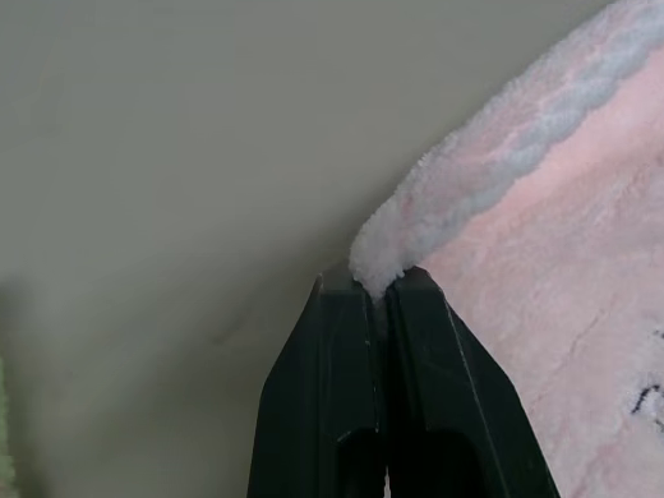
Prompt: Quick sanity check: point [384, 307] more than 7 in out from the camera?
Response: no

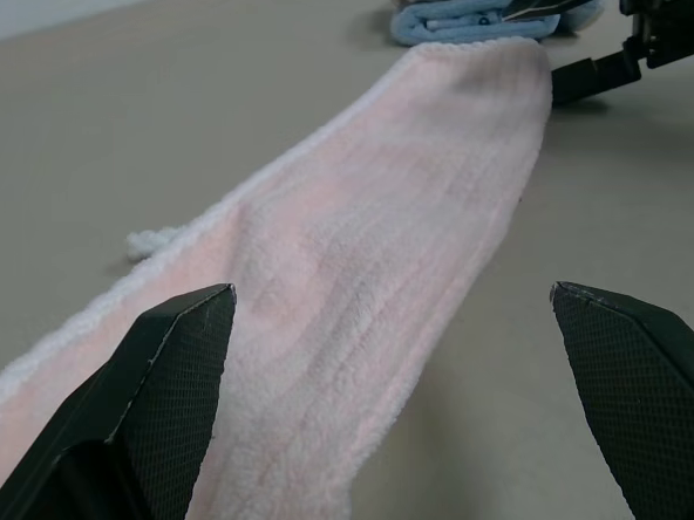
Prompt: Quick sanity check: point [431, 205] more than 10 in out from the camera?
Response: no

